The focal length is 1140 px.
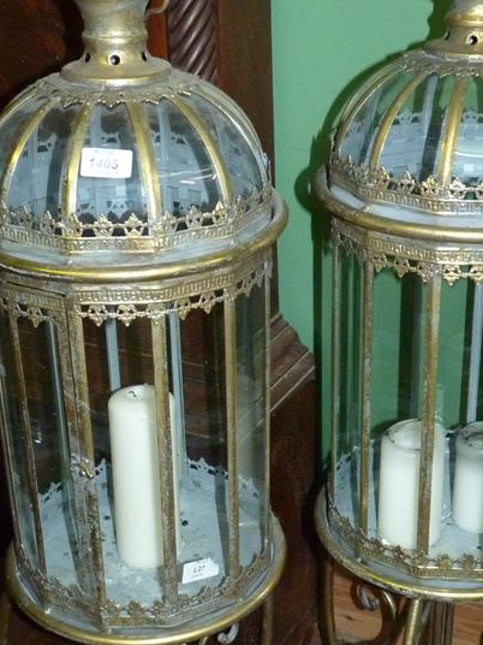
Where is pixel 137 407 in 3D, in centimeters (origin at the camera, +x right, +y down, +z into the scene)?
(-11, 9, 125)

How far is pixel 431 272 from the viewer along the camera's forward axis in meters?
1.19

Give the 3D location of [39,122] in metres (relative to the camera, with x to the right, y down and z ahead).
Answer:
(-0.20, -0.20, 1.16)

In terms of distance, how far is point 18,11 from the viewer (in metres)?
1.49

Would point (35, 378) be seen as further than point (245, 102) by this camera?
No

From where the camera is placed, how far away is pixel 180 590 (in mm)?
1269

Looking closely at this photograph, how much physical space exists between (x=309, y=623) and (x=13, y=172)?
1.11m

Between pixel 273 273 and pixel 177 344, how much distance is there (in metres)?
0.41

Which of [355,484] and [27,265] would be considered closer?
[27,265]

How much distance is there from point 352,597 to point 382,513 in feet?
1.96

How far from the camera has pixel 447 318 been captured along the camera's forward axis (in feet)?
4.58

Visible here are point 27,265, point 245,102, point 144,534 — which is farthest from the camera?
point 245,102

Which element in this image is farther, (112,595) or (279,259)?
(279,259)

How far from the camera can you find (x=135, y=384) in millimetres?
1401

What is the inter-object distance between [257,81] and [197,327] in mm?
370

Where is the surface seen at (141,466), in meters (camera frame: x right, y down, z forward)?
(-0.11, 0.16, 1.26)

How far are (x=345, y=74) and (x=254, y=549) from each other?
705mm

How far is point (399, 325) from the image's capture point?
1423mm

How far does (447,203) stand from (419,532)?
39 centimetres

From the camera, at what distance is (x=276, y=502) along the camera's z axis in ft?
5.62

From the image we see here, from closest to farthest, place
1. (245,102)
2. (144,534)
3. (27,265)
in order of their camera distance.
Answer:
(27,265), (144,534), (245,102)

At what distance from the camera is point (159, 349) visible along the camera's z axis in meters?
1.15

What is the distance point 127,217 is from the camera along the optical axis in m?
1.19
